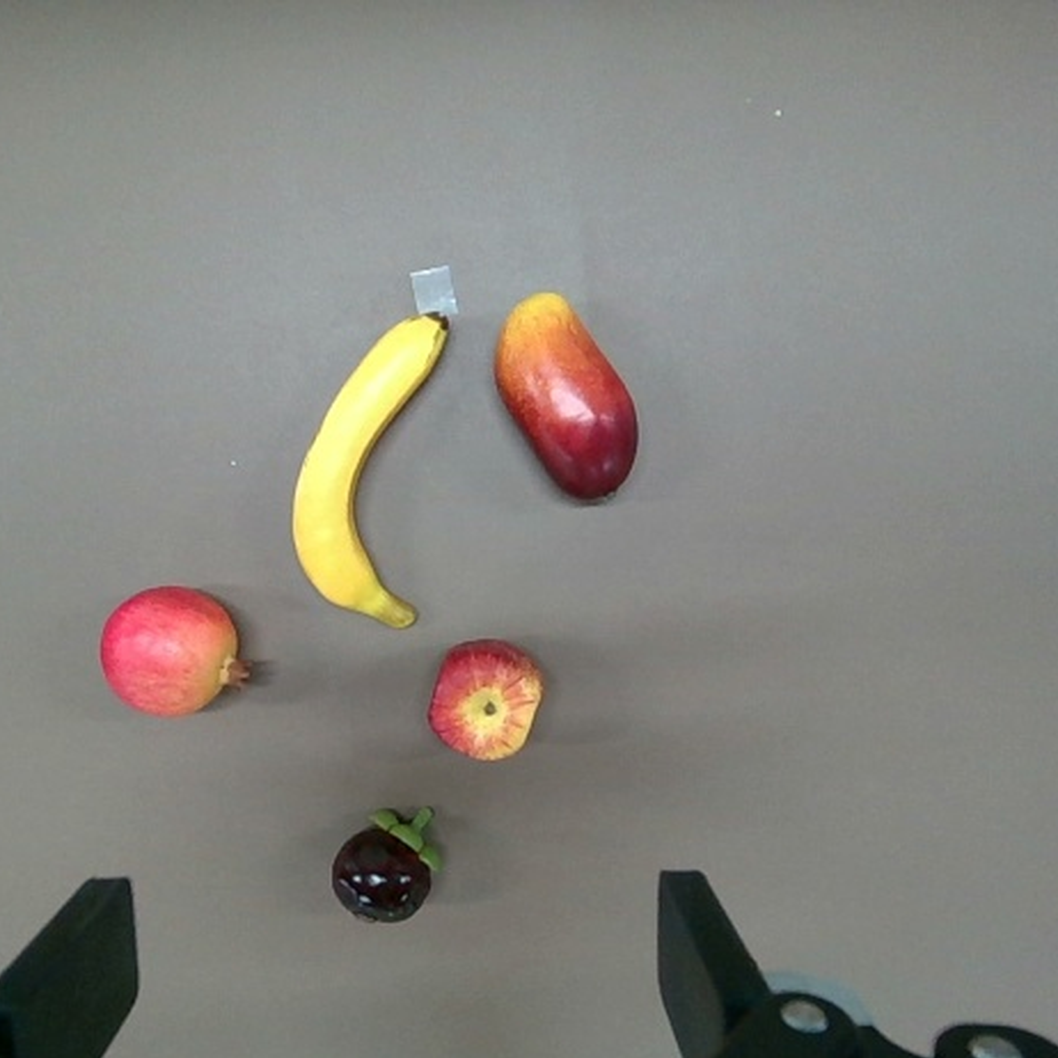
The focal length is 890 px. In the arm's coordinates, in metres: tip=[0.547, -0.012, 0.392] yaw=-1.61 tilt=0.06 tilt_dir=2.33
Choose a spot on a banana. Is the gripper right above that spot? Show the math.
Banana: at (349, 472)
Spot straight below the gripper: (467, 577)
Offset right in the picture ≈ -0.068 m
Offset up in the picture ≈ 0.067 m
Picture right, in the arm's axes = (cos(yaw), sin(yaw)) = (cos(-1.61), sin(-1.61)) = (-0.039, -0.999)
Picture up, in the arm's axes = (-sin(yaw), cos(yaw)) = (0.999, -0.039)
Move = offset right · picture right + offset up · picture up = -0.068 · (-0.039, -0.999) + 0.067 · (0.999, -0.039) = (0.070, 0.065) m
Goal = tip + move = (0.547, -0.012) + (0.070, 0.065) = (0.617, 0.053) m
Distance to move = √(0.070² + 0.065²) = 0.096 m
Lined up (within 0.02 m)? 0.096 ≥ 0.02, so no
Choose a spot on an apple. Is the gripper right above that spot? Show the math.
Apple: at (484, 697)
Spot straight below the gripper: (467, 577)
Offset right in the picture ≈ 0.010 m
Offset up in the picture ≈ -0.060 m
Picture right, in the arm's axes = (cos(yaw), sin(yaw)) = (cos(-1.61), sin(-1.61)) = (-0.039, -0.999)
Picture up, in the arm's axes = (-sin(yaw), cos(yaw)) = (0.999, -0.039)
Move = offset right · picture right + offset up · picture up = 0.010 · (-0.039, -0.999) + (-0.060) · (0.999, -0.039) = (-0.060, -0.008) m
Goal = tip + move = (0.547, -0.012) + (-0.060, -0.008) = (0.487, -0.020) m
Distance to move = √((-0.060)² + (-0.008)²) = 0.061 m
Lined up (within 0.02 m)? 0.061 ≥ 0.02, so no
